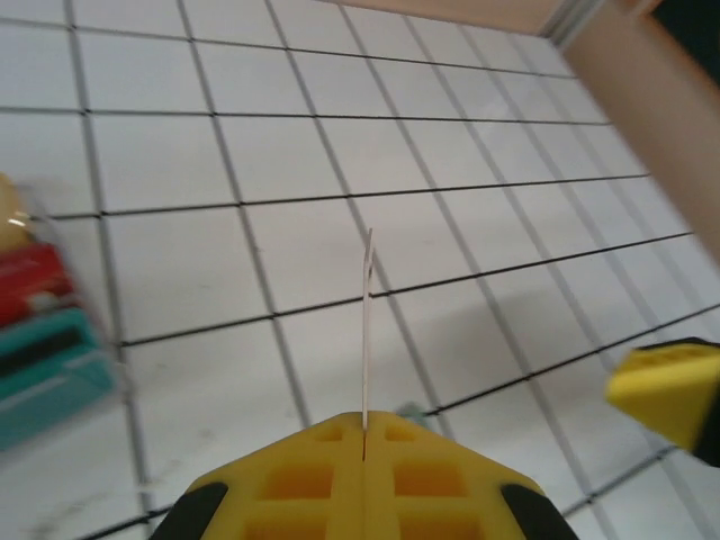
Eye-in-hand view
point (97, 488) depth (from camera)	23.5cm
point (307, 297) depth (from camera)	33.8cm
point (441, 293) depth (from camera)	38.9cm
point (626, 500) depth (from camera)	35.1cm
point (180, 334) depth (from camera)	29.1cm
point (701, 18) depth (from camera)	60.7cm
